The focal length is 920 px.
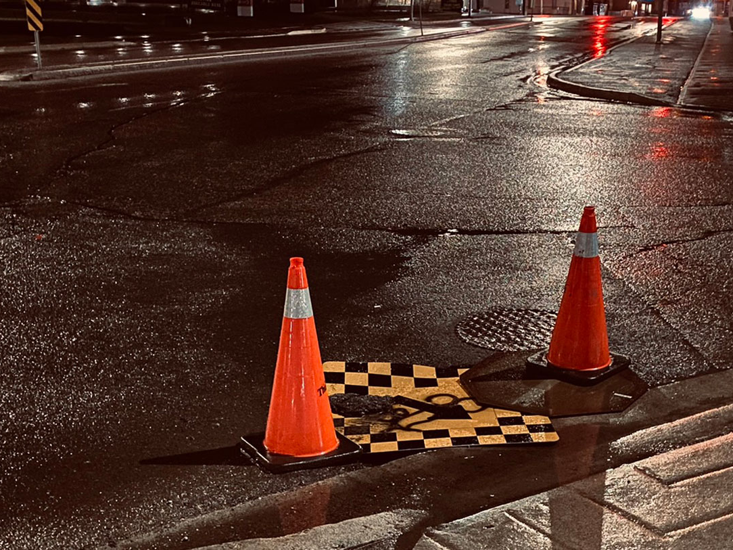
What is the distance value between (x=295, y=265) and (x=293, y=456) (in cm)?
83

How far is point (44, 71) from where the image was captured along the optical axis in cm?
1879

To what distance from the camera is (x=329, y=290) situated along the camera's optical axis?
6.12m

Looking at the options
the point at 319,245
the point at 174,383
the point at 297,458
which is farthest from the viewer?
the point at 319,245

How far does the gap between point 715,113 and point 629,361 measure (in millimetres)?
10667

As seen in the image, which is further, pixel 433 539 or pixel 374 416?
pixel 374 416

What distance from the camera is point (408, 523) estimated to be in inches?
138

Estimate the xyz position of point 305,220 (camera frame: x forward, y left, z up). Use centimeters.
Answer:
(785, 52, 47)

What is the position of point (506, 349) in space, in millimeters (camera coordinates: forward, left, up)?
(5210, -795, -421)

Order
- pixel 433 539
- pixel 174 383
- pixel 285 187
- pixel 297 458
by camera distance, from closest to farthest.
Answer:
pixel 433 539, pixel 297 458, pixel 174 383, pixel 285 187

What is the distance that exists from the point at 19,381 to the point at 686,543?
3281 mm

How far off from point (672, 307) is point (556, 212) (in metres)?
2.42

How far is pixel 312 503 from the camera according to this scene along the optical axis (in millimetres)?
3627

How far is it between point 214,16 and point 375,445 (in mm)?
39589

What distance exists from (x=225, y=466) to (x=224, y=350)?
1.30 meters

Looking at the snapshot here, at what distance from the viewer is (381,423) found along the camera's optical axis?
4.34m

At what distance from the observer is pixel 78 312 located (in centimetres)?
568

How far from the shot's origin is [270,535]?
11.1 feet

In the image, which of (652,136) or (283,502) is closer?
(283,502)

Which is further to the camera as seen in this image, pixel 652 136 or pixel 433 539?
pixel 652 136

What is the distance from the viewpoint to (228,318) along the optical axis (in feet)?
18.4

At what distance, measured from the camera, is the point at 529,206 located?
836 centimetres

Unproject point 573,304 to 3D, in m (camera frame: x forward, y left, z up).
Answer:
(4.83, -1.08, -0.15)
